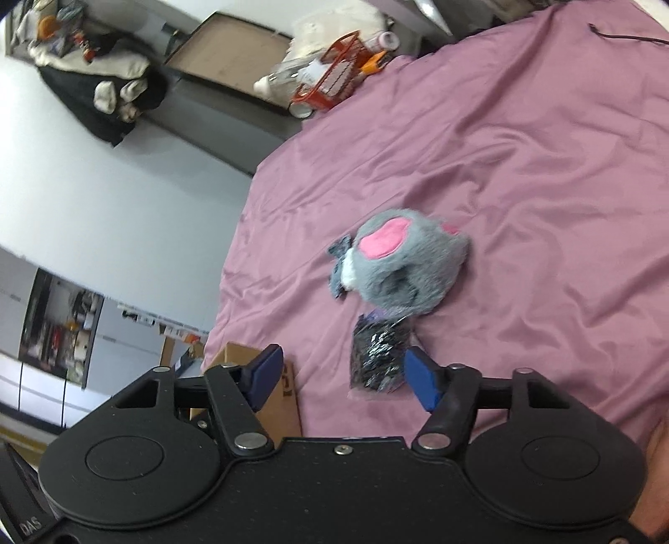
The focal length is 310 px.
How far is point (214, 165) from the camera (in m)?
1.527
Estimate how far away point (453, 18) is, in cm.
57.9
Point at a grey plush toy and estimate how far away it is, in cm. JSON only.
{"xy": [402, 261], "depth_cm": 21.7}
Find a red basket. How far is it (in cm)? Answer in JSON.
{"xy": [347, 55], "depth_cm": 52.6}
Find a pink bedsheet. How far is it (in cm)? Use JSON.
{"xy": [528, 134], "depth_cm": 22.6}
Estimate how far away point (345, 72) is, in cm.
54.0
